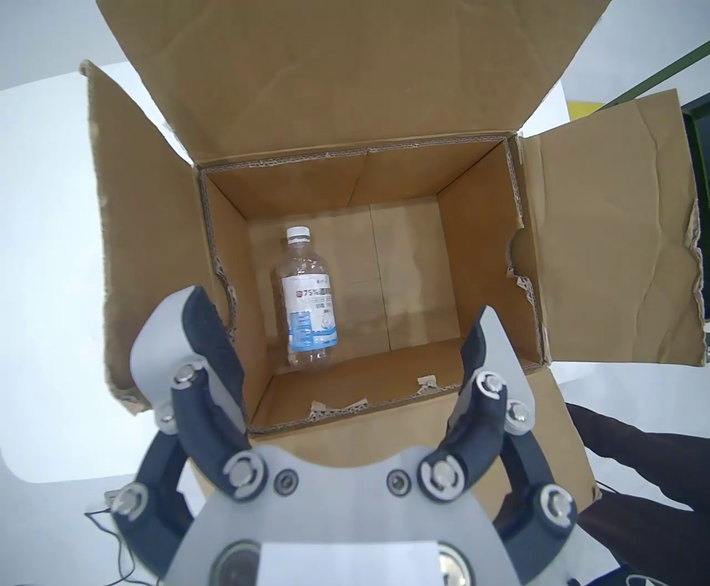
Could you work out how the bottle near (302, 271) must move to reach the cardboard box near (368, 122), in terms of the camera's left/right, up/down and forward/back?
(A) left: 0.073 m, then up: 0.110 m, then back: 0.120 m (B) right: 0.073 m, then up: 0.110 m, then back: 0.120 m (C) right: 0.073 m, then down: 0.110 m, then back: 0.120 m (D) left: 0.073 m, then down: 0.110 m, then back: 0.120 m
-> (B)
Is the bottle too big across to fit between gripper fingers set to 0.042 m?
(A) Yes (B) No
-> (A)
